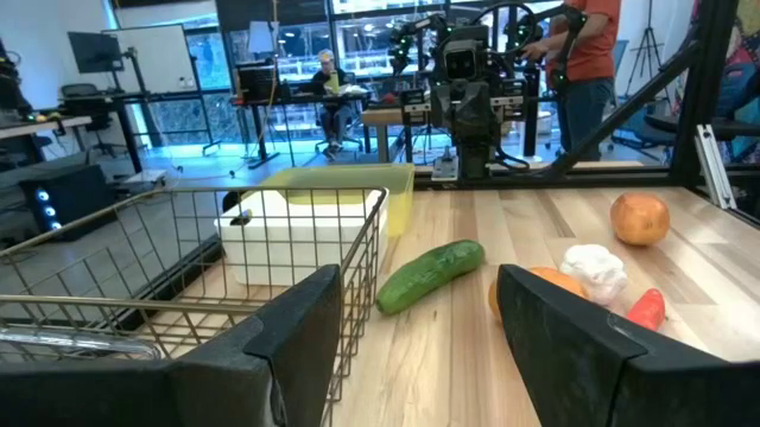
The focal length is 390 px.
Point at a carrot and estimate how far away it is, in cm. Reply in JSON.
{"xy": [645, 314], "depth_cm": 33.0}
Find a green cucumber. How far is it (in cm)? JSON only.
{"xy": [453, 260], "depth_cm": 43.0}
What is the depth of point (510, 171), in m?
0.768
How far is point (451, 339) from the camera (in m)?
0.350
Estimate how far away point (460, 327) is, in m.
0.365
